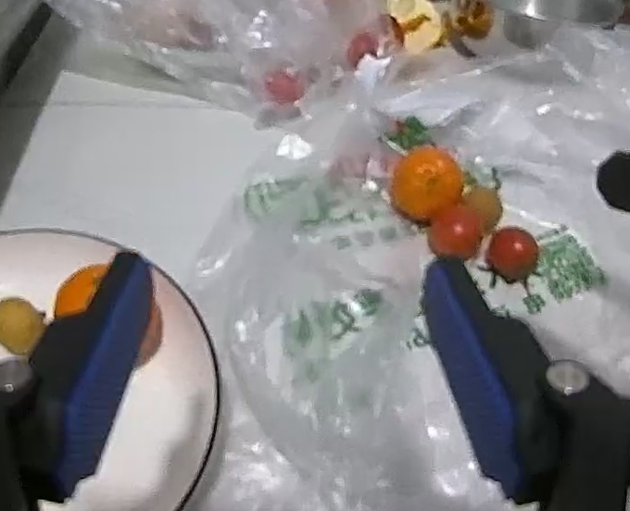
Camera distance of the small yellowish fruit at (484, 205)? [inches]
12.0 in
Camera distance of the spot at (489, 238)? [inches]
12.1 in
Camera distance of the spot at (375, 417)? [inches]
9.2 in
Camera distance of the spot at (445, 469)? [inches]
8.6 in
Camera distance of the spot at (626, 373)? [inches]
9.8 in
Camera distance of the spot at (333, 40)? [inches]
15.2 in
